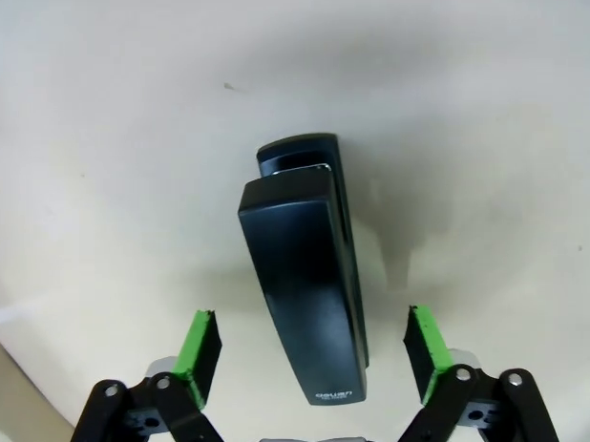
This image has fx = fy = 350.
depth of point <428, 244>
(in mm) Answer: Maybe 148 mm.
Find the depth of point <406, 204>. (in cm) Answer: 14.2 cm, roughly.
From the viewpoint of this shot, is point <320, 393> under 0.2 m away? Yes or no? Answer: yes
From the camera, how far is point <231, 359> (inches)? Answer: Close to 7.3 in.
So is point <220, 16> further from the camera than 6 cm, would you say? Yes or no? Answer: yes
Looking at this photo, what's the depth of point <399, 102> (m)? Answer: Roughly 0.127 m.
